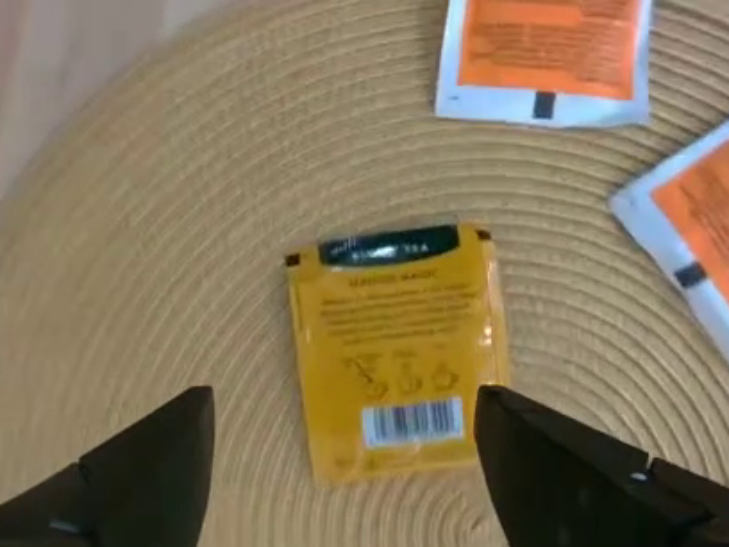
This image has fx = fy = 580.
[request] need the TCP aimed at the white packet located at (529, 77), camera frame up or down? Answer in a sentence.
[reply] It has to go up to point at the white packet located at (529, 77).
[request] lateral offset of the white packet located at (529, 77) from the gripper fingers? Tell me briefly.
[reply] 0.062 meters right or so.
